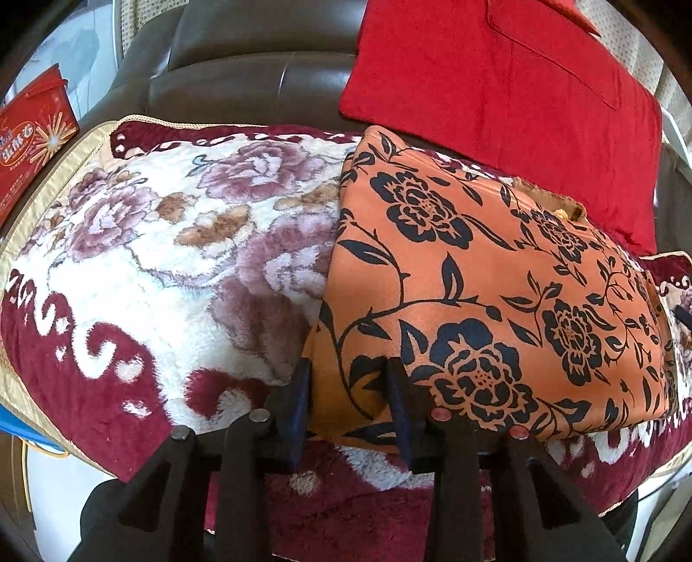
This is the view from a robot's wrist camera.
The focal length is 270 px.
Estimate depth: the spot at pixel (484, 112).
0.315 m.
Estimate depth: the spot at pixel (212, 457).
0.062 m.
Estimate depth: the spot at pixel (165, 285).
0.150 m.
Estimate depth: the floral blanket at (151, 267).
0.157 m.
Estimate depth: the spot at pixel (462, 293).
0.141 m.
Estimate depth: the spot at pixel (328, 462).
0.104 m.
